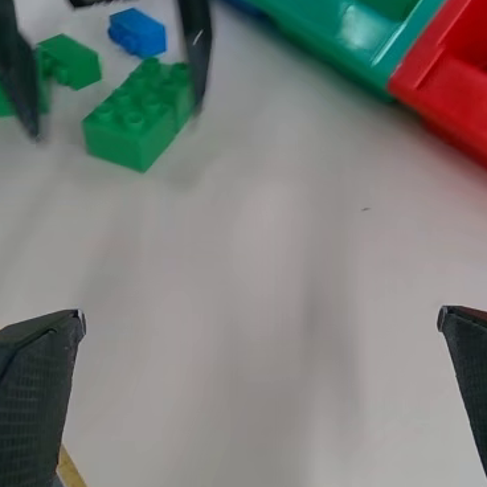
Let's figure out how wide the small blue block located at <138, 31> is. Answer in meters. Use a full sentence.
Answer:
The true width of the small blue block located at <138, 31> is 0.025 meters.
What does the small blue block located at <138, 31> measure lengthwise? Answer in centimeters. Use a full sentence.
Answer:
In the real world, the longest dimension of the small blue block located at <138, 31> is about 3.6 centimeters.
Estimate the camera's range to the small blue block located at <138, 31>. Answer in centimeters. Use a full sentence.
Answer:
Measured from the camera, the small blue block located at <138, 31> is 29.8 centimeters away.
